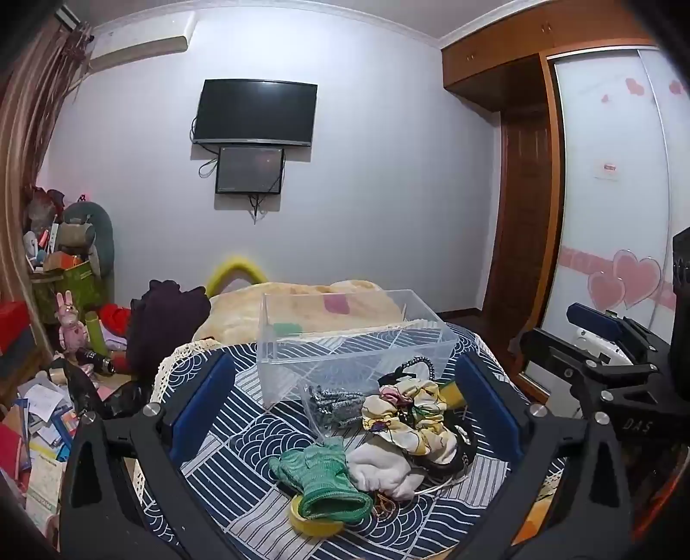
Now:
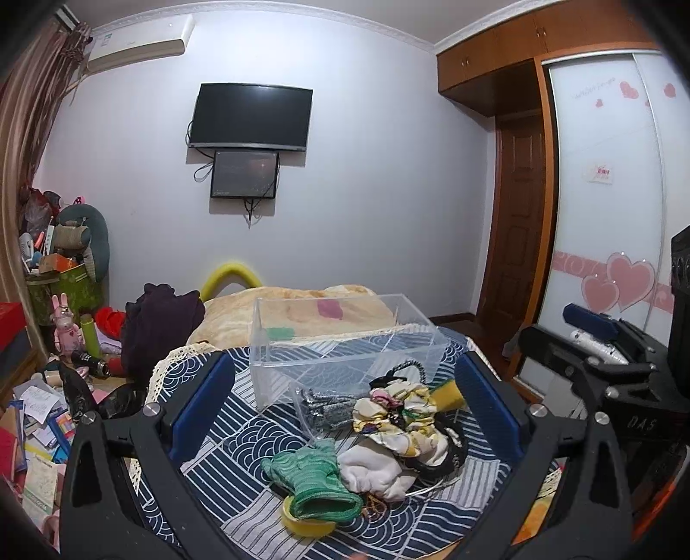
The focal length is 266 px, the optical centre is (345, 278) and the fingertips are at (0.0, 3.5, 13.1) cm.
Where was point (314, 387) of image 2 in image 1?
[322, 384]
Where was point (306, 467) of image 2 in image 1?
[315, 466]
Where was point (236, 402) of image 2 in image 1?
[243, 400]
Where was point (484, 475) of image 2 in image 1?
[492, 473]
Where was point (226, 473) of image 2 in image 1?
[233, 472]
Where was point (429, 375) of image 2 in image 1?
[438, 372]
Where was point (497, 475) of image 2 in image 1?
[505, 473]
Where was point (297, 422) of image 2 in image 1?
[305, 420]
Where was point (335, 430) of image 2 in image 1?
[343, 428]
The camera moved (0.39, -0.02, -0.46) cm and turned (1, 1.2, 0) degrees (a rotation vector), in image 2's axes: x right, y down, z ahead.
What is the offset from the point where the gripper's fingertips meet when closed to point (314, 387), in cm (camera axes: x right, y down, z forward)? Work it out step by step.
Match in image 1: (322, 384)
Lens distortion: small
With the camera's turn undone = (322, 384) rotated by (-1, -1.2, 0) degrees = (316, 390)
Disparity in y = 390 - 387 = 3 px, too small to triangulate
Depth ≈ 29.3 cm
Right of the camera ≈ -3.6 cm
Down from the camera ≈ 12.9 cm
From the fingertips = (right, down, depth) - fingertips = (-3.6, 12.9, 29.3) - (0.0, 3.5, 13.1) = (-3.6, 9.4, 16.2) cm
Would the fingertips close on that exact spot? no
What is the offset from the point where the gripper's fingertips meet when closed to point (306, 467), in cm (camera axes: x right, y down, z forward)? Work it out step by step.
Match in image 1: (315, 466)
Lens distortion: too large to triangulate
Depth ≈ 18.8 cm
Right of the camera ≈ -3.4 cm
Down from the camera ≈ 16.7 cm
From the fingertips = (right, down, depth) - fingertips = (-3.4, 16.7, 18.8) - (0.0, 3.5, 13.1) = (-3.4, 13.2, 5.7) cm
Would the fingertips close on that exact spot? no
